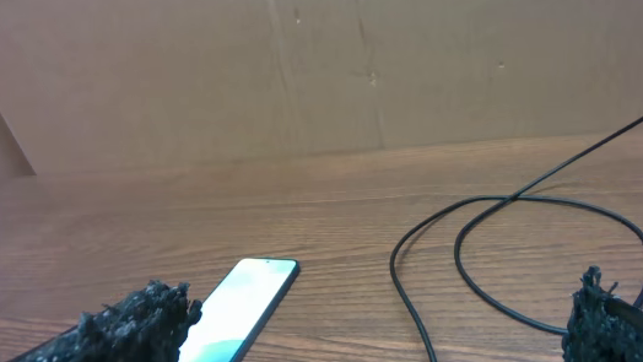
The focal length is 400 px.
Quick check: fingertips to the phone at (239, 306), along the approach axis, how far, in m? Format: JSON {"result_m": 0.208}
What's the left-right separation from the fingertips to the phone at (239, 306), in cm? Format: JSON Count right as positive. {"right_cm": -13.4}
